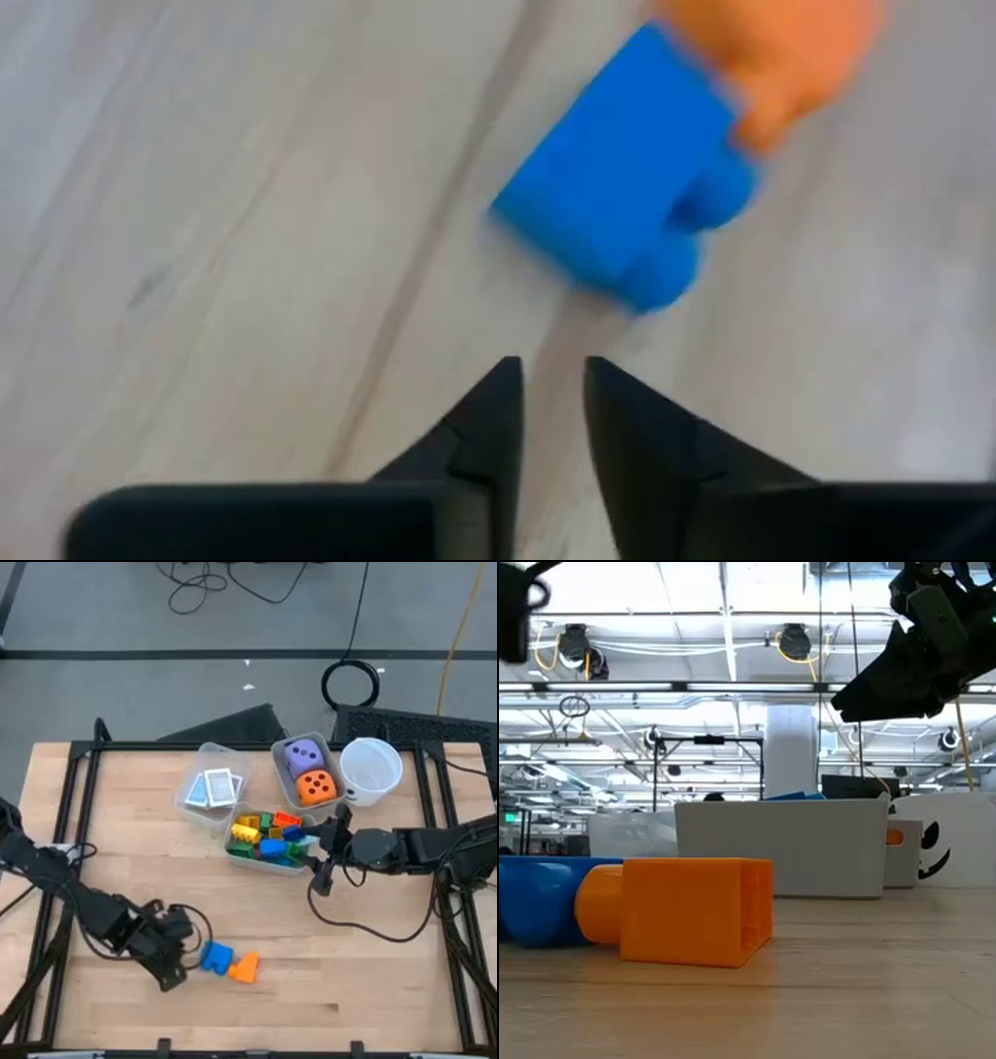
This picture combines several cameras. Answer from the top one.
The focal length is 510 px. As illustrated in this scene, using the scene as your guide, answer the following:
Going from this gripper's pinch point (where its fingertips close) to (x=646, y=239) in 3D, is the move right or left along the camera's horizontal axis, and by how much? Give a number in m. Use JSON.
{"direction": "right", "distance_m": 0.030}

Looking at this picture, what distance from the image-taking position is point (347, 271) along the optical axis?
5.94 inches

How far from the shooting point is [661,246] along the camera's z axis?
5.75 inches

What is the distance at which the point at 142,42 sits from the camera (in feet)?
0.46

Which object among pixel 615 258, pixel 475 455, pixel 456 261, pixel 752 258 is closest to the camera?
pixel 475 455

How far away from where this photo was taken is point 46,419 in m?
0.13

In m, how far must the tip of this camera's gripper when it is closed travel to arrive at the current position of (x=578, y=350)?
0.06

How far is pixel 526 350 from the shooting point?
0.529 ft

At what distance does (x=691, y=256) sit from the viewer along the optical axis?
0.15 meters

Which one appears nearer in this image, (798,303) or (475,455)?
(475,455)

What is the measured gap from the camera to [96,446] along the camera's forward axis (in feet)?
0.45

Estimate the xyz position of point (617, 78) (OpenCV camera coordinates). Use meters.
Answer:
(0.031, -0.057, 0.138)

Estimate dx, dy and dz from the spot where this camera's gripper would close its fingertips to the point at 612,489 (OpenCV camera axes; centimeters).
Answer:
(0.8, 1.5, -2.5)

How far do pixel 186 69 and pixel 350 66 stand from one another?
0.150ft

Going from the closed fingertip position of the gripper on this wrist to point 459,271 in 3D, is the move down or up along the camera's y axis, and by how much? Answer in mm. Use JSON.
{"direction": "up", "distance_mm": 24}

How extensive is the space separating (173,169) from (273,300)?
1.82 inches

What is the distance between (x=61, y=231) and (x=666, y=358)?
18.4cm

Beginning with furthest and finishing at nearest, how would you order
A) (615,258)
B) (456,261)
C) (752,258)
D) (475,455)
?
1. (752,258)
2. (456,261)
3. (615,258)
4. (475,455)

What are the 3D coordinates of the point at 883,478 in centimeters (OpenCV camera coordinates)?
(14.4, 7.3, 18.8)

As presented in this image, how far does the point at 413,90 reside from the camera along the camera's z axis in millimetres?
157

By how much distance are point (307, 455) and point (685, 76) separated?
0.15 metres

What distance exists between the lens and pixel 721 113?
142 mm

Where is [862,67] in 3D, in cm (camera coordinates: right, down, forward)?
(13.9, -8.4, 19.2)

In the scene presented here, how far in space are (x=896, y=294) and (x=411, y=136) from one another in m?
0.19

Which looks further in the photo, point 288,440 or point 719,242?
point 719,242

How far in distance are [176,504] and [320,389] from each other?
11.8cm

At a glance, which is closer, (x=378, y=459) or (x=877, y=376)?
(x=378, y=459)
